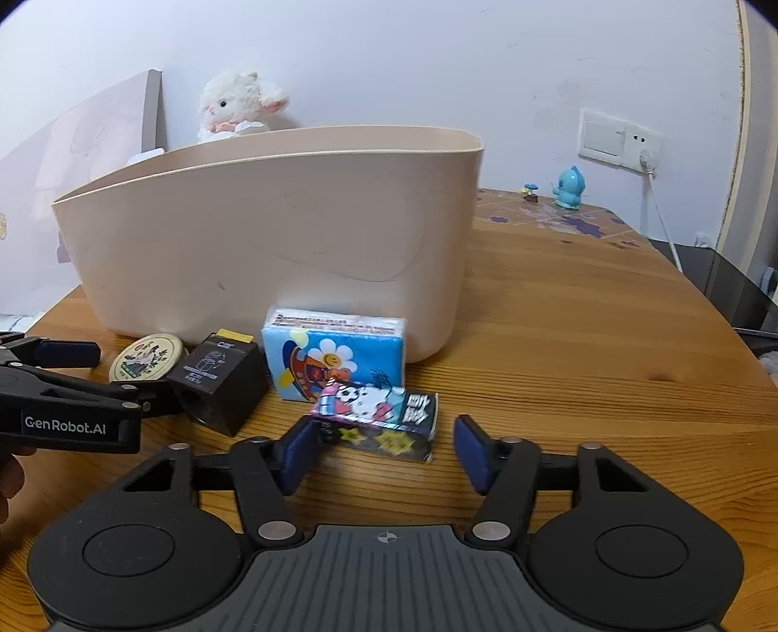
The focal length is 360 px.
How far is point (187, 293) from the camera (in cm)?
17.2
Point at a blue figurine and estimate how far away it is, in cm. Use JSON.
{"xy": [571, 187], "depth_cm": 48.4}
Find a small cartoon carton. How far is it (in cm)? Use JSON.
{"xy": [384, 420], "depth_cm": 13.2}
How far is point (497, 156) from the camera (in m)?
0.535
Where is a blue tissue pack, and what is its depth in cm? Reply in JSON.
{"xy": [311, 349], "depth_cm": 15.8}
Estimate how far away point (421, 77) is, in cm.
46.9
